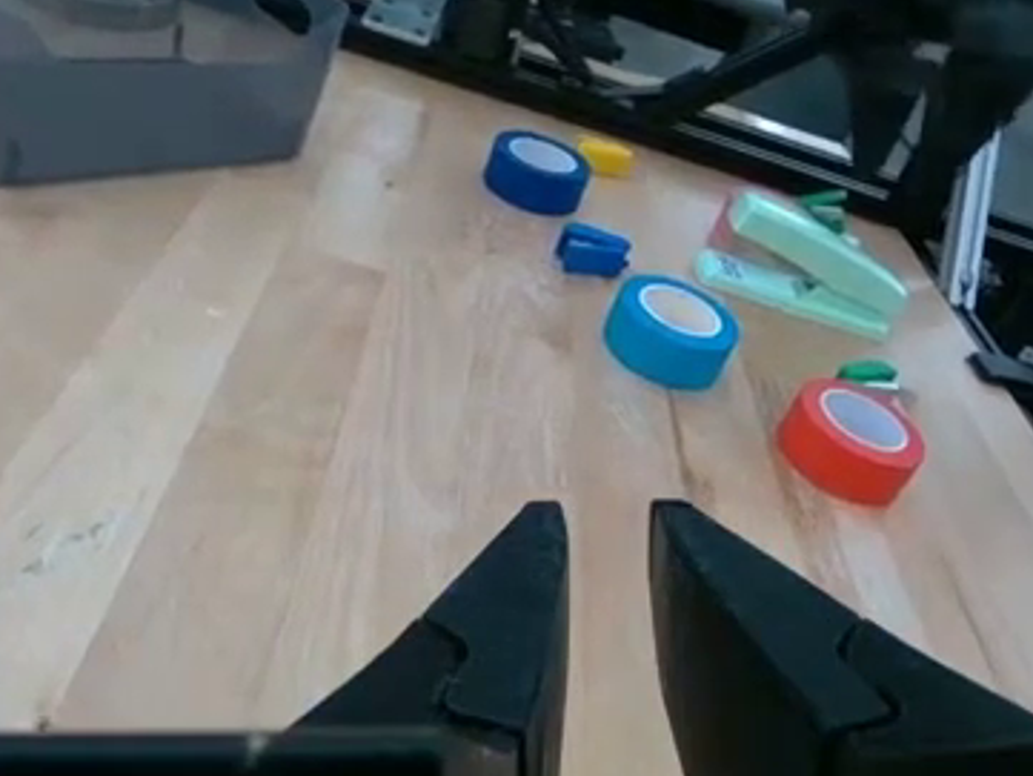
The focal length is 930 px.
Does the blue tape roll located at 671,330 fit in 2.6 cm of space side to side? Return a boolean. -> false
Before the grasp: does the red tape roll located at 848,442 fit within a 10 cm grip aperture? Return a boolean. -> true
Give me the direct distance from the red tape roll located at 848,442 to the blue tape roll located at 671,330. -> approximately 9.2 cm
